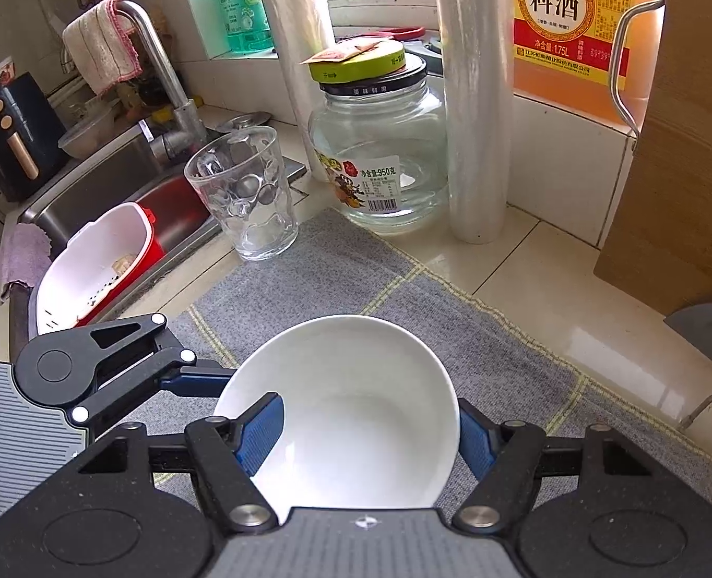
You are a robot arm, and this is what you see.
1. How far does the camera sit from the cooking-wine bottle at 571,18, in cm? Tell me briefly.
Around 18.0 centimeters.
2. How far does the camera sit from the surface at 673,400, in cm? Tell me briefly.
Around 18.4 centimeters.
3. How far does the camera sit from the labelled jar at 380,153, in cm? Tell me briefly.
Around 27.0 centimeters.
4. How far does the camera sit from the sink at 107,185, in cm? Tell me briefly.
Around 74.4 centimeters.
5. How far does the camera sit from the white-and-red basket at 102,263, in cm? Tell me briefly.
Around 48.2 centimeters.
